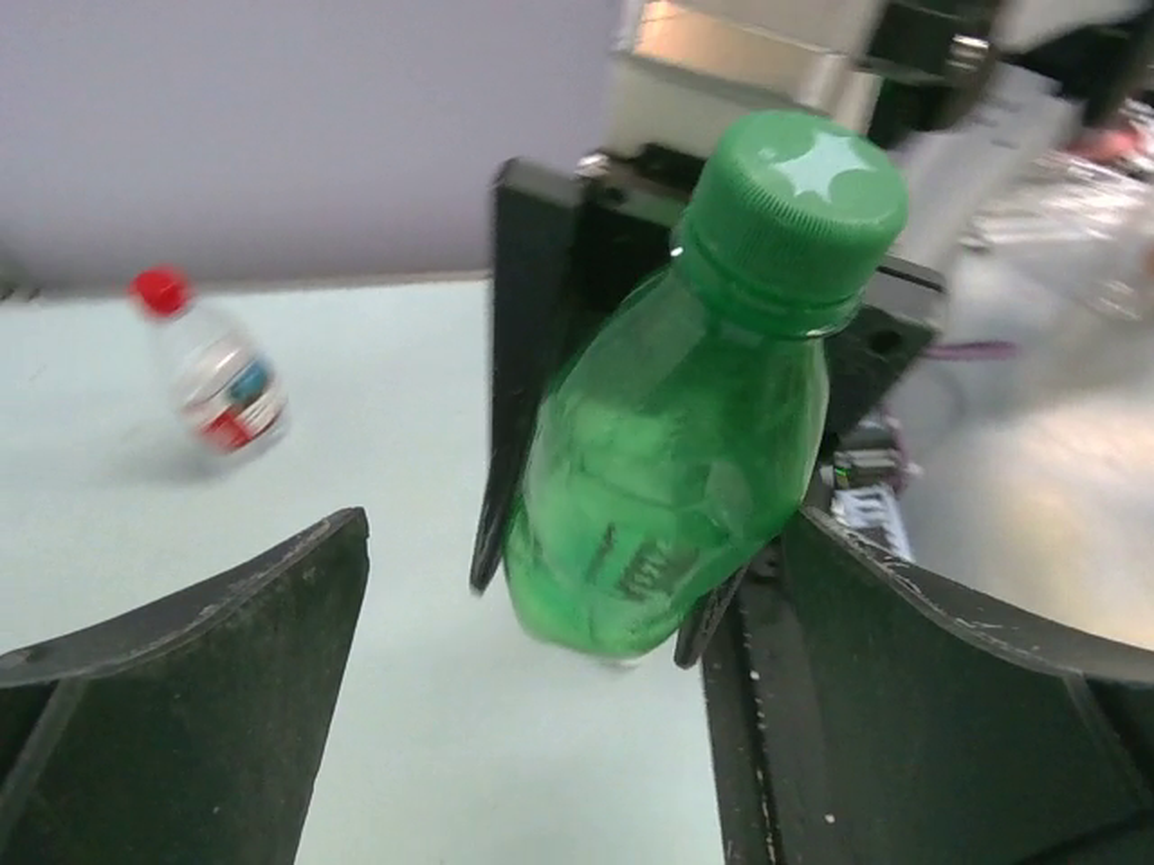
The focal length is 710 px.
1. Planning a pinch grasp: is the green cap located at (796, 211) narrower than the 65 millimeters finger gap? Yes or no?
yes
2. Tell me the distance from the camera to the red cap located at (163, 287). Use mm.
approximately 459 millimeters
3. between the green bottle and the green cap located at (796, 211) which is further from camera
the green bottle
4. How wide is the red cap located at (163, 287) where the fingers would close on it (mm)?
approximately 32 millimeters
